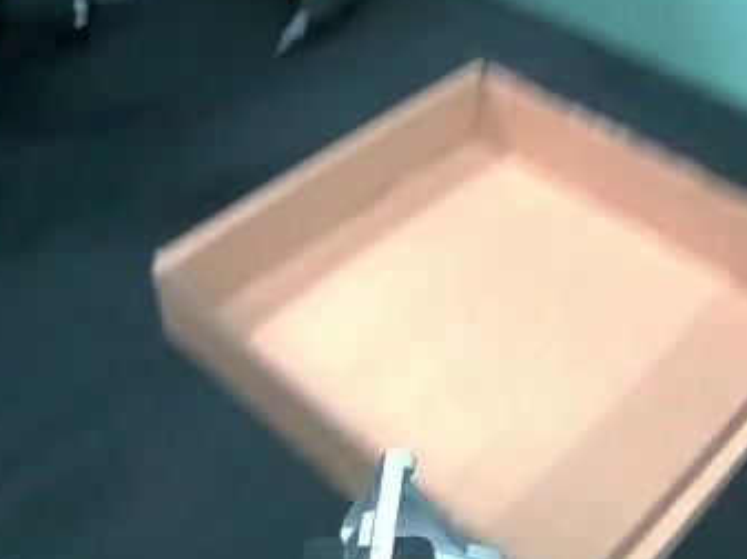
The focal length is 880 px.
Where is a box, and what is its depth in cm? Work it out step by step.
Pixel: (497, 287)
Endpoints: (331, 149), (730, 474)
Apparent span = sqrt((730 - 331)**2 + (474 - 149)**2) = 515 px
Actual span ~ 20.3 cm
Depth = focal length * actual span / apparent span = 880 * 20.3 / 515 = 34.7 cm
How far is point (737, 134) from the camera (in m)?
0.460
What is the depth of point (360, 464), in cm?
29.1
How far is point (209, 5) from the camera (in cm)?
56.2
